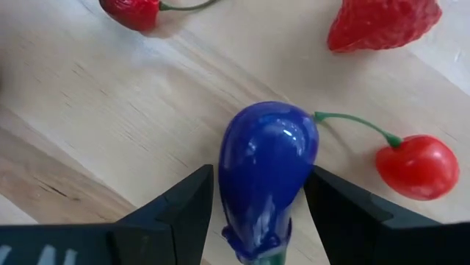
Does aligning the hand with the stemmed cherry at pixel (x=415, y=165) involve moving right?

yep

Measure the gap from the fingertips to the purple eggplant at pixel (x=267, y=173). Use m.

roughly 0.021 meters

